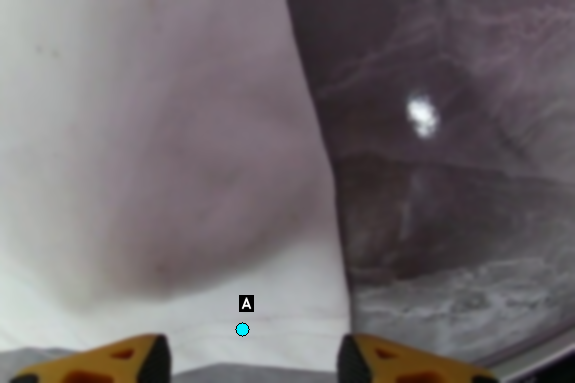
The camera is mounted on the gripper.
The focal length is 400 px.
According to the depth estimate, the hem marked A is 117 millimetres from the camera.
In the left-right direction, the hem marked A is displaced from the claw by 6 millimetres to the left.
